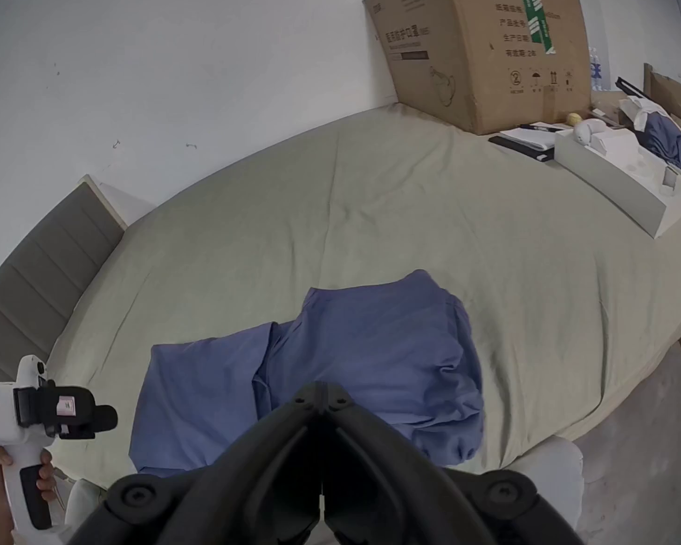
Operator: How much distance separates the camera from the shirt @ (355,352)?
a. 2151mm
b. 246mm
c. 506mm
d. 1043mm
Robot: b. 246mm
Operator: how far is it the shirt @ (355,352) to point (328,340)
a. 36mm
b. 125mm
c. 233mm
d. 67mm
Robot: a. 36mm
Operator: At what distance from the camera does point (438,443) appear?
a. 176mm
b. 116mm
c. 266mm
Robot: a. 176mm
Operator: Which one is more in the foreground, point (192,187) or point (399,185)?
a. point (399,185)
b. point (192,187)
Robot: a. point (399,185)
